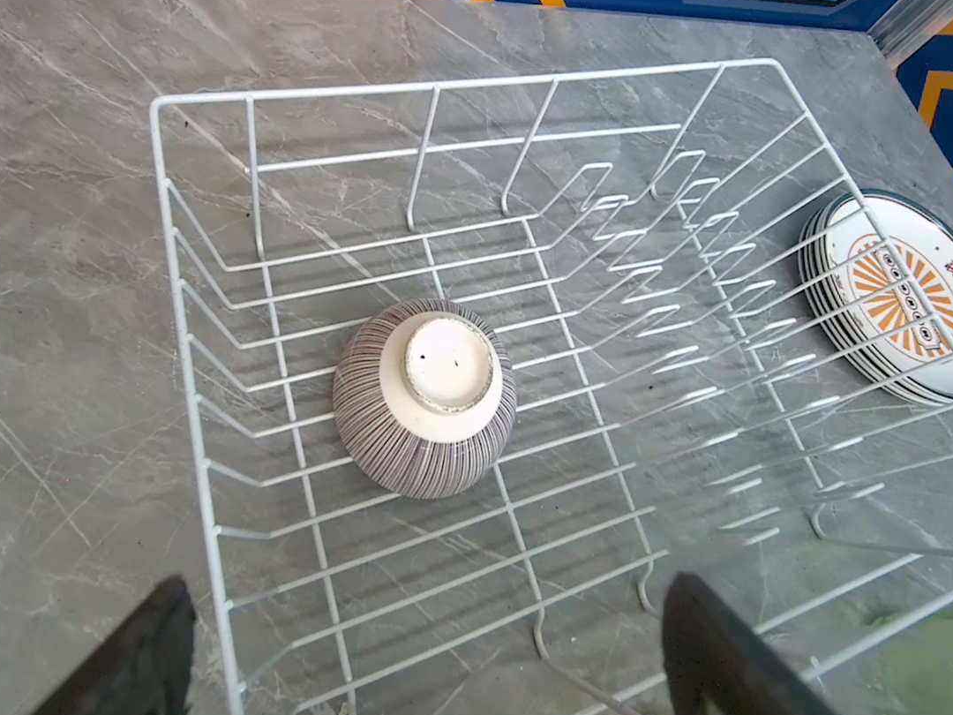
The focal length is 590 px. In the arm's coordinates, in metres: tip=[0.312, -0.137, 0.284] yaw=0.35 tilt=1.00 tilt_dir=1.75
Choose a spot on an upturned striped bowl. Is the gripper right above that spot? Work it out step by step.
Upturned striped bowl: at (424, 399)
Spot straight below the gripper: (301, 626)
Offset right in the picture ≈ 0.047 m
Offset up in the picture ≈ 0.095 m
Picture right, in the arm's axes = (cos(yaw), sin(yaw)) = (cos(0.35), sin(0.35)) = (0.939, 0.343)
Picture up, in the arm's axes = (-sin(yaw), cos(yaw)) = (-0.343, 0.939)
Move = offset right × picture right + offset up × picture up = 0.047 × (0.939, 0.343) + 0.095 × (-0.343, 0.939) = (0.012, 0.105) m
Goal = tip + move = (0.312, -0.137) + (0.012, 0.105) = (0.324, -0.032) m
Distance to move = √(0.012² + 0.105²) = 0.106 m
Lined up (within 0.02 m)? 0.106 ≥ 0.02, so no
